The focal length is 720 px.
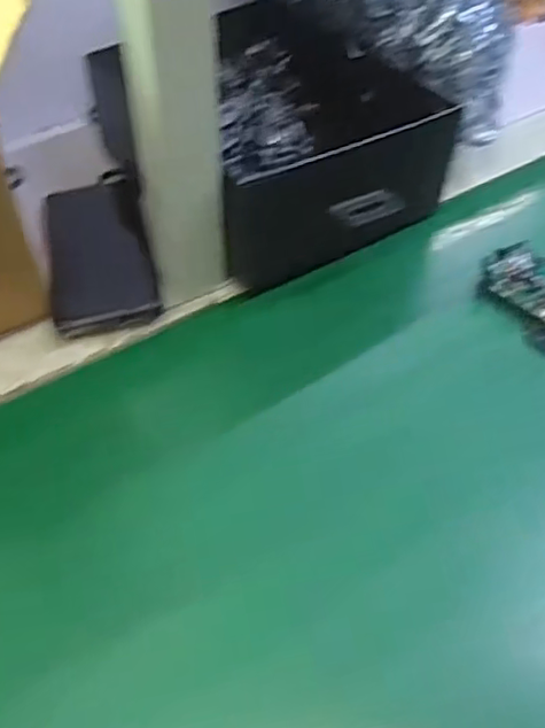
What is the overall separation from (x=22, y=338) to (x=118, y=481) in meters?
0.13

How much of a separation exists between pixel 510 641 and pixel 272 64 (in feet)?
1.68

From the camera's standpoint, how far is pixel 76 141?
0.65 meters

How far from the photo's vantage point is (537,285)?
520 millimetres

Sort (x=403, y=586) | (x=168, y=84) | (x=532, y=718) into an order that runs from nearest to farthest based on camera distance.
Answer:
(x=168, y=84)
(x=532, y=718)
(x=403, y=586)

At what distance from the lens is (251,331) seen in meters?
0.53

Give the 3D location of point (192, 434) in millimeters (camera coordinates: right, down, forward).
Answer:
(-61, 53, 538)

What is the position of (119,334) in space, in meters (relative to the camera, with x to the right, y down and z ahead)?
(-0.107, -0.020, 0.493)

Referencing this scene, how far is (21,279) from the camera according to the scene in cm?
47.6

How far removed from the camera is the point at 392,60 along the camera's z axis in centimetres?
59.4

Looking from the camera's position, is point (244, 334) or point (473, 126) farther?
point (473, 126)

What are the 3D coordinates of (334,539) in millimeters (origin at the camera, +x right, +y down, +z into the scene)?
(44, 128, 527)

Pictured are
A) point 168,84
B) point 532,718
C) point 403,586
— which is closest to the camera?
point 168,84

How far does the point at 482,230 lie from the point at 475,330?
0.13 m

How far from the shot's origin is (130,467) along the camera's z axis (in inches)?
20.90

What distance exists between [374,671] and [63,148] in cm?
50.9

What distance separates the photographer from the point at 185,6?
361 millimetres

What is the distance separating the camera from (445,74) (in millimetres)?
586

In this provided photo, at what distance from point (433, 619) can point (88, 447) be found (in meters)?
0.27

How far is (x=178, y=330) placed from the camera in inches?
20.90

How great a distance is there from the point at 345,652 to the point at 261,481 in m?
0.13

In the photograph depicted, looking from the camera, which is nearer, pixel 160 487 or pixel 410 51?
pixel 160 487

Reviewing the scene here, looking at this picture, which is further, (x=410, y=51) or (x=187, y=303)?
(x=410, y=51)
